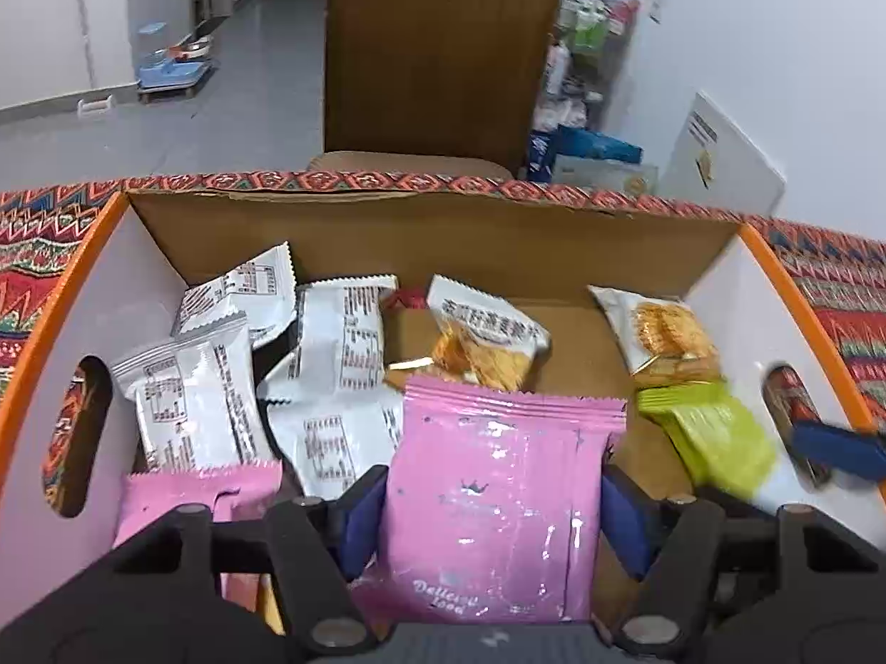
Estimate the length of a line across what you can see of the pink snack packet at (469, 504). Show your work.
Actual span ≈ 5.6 cm
Edges: (387, 494), (599, 520)
Apparent span = √((599 − 387)² + (520 − 494)²) = 214 px
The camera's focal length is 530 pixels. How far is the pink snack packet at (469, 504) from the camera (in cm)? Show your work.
Distance from the camera = focal length × actual span ÷ apparent span = 530 × 5.6 ÷ 214 = 13.9 cm
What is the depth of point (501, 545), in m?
0.126
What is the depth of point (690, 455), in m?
0.224
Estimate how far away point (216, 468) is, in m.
0.175
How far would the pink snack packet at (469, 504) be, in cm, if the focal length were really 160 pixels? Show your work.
Distance from the camera = focal length × actual span ÷ apparent span = 160 × 5.6 ÷ 214 = 4.2 cm
